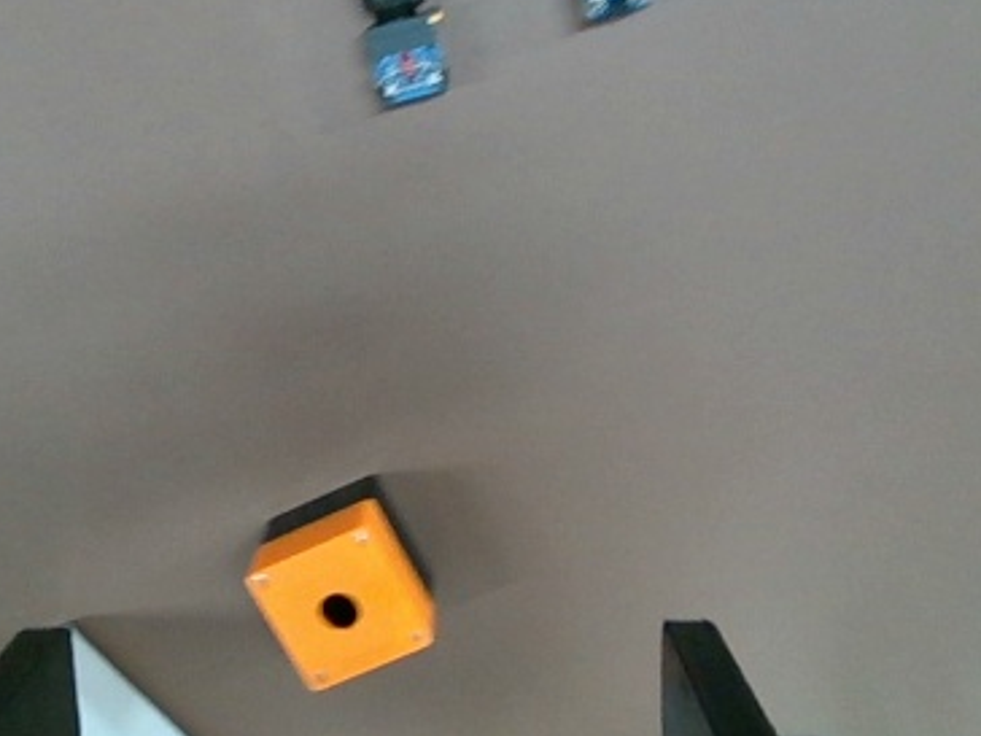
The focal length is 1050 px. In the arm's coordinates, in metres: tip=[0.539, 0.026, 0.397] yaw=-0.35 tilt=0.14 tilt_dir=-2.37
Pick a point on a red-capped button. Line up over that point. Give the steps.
Red-capped button: at (394, 22)
Where the gripper would land: (453, 202)
Offset right in the picture ≈ -0.027 m
Offset up in the picture ≈ 0.094 m
Picture right, in the arm's axes = (cos(yaw), sin(yaw)) = (cos(-0.35), sin(-0.35)) = (0.939, -0.343)
Picture up, in the arm's axes = (-sin(yaw), cos(yaw)) = (0.343, 0.939)
Move = offset right × picture right + offset up × picture up = -0.027 × (0.939, -0.343) + 0.094 × (0.343, 0.939) = (0.007, 0.098) m
Goal = tip + move = (0.539, 0.026) + (0.007, 0.098) = (0.546, 0.124) m
Length of the move = √(0.007² + 0.098²) = 0.098 m
Already lined up (within 0.02 m)? 0.098 ≥ 0.02, so no
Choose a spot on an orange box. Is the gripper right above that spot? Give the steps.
Orange box: at (340, 586)
Where the gripper would land: (453, 202)
Offset right in the picture ≈ -0.058 m
Offset up in the picture ≈ -0.191 m
Picture right, in the arm's axes = (cos(yaw), sin(yaw)) = (cos(-0.35), sin(-0.35)) = (0.939, -0.343)
Picture up, in the arm's axes = (-sin(yaw), cos(yaw)) = (0.343, 0.939)
Move = offset right × picture right + offset up × picture up = -0.058 × (0.939, -0.343) + (-0.191) × (0.343, 0.939) = (-0.120, -0.159) m
Goal = tip + move = (0.539, 0.026) + (-0.120, -0.159) = (0.419, -0.133) m
Length of the move = √((-0.120)² + (-0.159)²) = 0.199 m
Lined up (within 0.02 m)? 0.199 ≥ 0.02, so no
